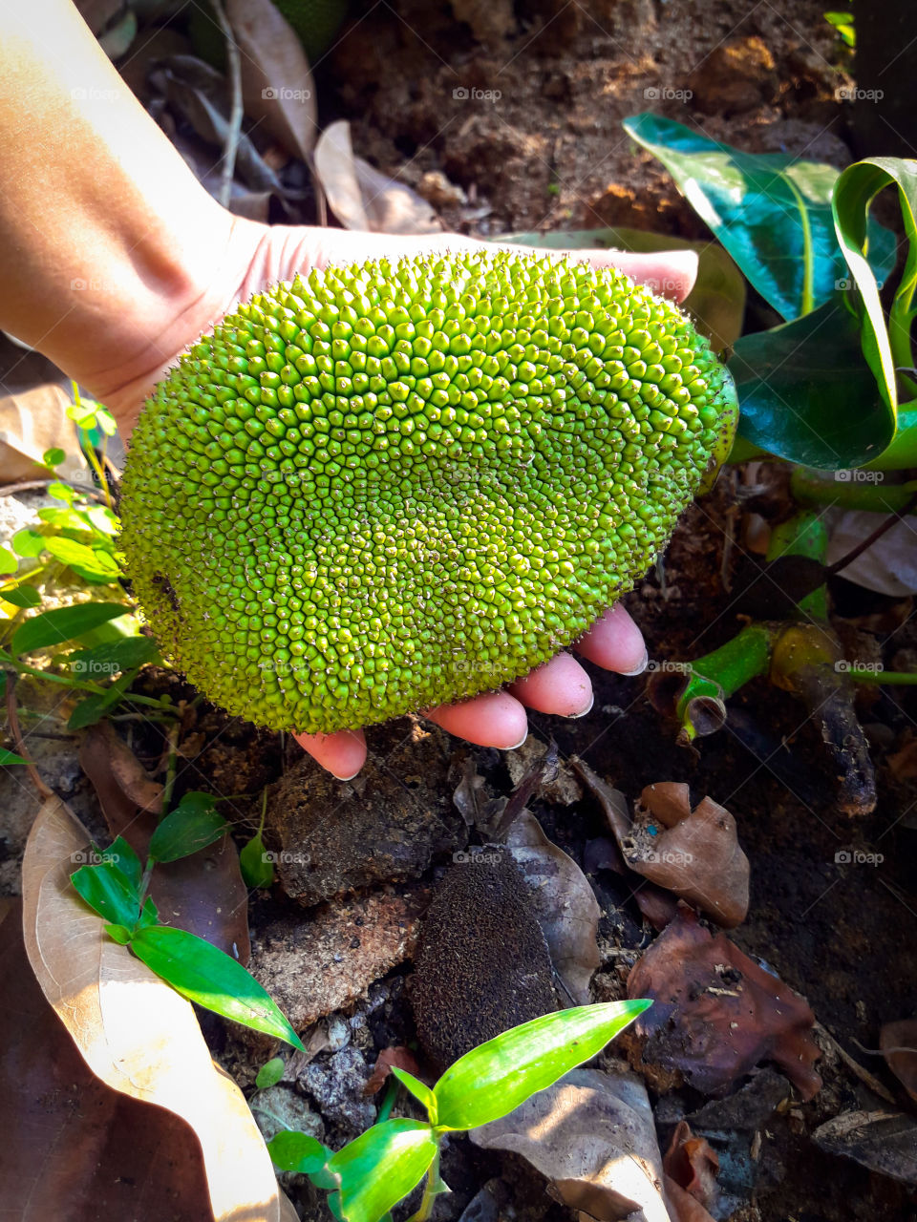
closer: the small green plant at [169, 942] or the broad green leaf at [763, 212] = small green plant
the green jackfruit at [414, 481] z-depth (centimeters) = 30.1
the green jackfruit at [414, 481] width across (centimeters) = 12.6
